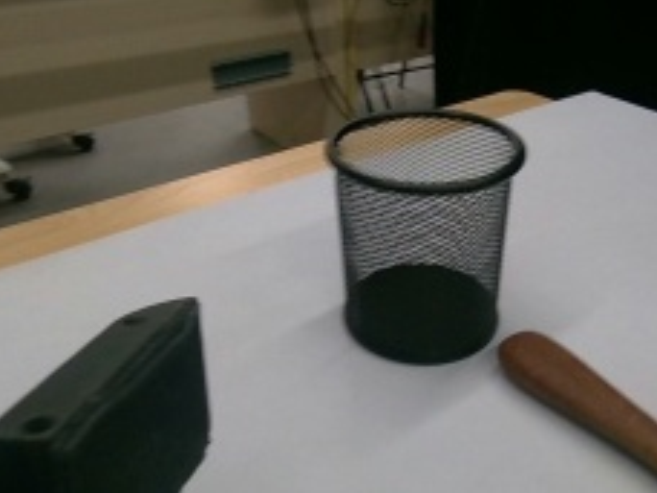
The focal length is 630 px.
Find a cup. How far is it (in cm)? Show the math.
Location: (425, 162)
Edges: (422, 114), (440, 361)
Apparent size = √((440 - 422)² + (361 - 114)²) = 248 px
Actual size ≈ 12.1 cm
Depth = focal length × actual size / apparent size = 630 × 12.1 / 248 = 30.7 cm
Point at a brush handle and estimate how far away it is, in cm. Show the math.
Location: (543, 367)
Edges: (593, 432), (621, 392)
Apparent size = √((621 - 593)² + (432 - 392)²) = 49 px
Actual size ≈ 2.1 cm
Depth = focal length × actual size / apparent size = 630 × 2.1 / 49 = 27.0 cm
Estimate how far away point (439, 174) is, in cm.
31.6
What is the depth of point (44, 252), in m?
0.423
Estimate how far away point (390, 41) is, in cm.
171.0
